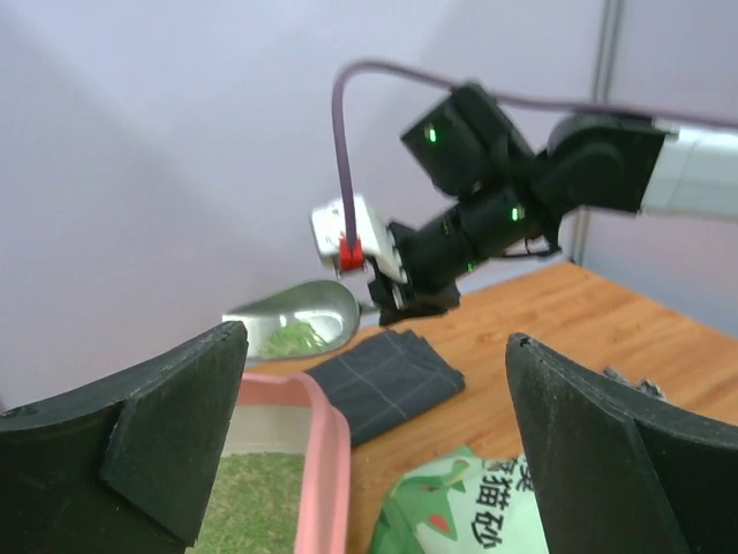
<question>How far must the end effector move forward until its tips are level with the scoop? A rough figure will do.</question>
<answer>roughly 21 cm</answer>
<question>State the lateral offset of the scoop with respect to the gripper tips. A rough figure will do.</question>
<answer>left 6 cm</answer>
